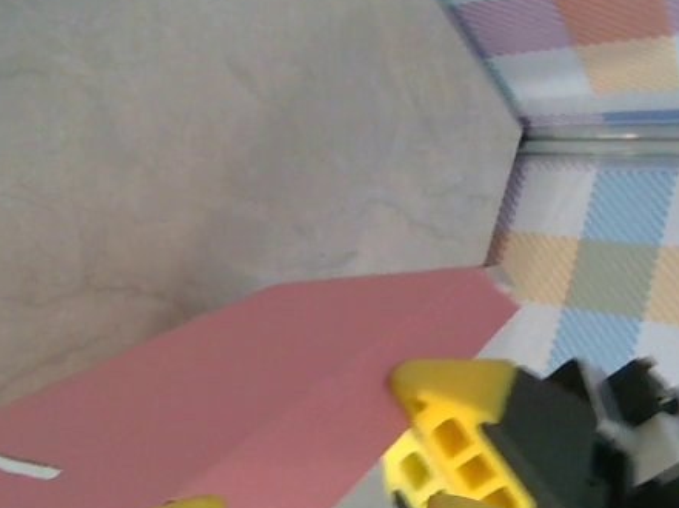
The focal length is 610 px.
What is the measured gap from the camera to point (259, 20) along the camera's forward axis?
1.320 ft

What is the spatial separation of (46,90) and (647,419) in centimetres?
30.6

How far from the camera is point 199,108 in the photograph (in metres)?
0.371

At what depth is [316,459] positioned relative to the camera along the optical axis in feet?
0.508

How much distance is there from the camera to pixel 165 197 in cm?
35.9

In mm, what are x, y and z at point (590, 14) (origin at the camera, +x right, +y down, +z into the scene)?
(230, -219, 575)

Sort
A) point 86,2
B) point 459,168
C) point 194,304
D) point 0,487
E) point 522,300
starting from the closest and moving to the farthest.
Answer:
point 0,487 → point 86,2 → point 194,304 → point 459,168 → point 522,300

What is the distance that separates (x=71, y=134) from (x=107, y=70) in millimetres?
41

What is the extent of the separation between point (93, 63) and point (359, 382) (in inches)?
9.15

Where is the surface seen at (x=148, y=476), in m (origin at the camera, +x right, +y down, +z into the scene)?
(-0.045, 0.052, 0.137)

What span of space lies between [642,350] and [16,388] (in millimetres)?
618

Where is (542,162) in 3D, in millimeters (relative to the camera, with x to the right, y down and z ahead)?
(263, -118, 800)

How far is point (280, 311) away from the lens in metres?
0.288

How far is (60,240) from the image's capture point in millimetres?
310

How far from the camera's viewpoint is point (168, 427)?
168mm

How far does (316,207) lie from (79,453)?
0.326 metres

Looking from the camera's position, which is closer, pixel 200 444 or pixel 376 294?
pixel 200 444

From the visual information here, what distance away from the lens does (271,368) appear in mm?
203

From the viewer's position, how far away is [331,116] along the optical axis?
1.539 ft

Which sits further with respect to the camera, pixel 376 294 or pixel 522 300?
pixel 522 300

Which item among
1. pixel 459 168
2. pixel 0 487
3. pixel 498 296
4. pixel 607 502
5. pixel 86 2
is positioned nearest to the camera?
pixel 0 487

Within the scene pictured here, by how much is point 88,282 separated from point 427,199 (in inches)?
13.93

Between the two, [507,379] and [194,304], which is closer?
[507,379]
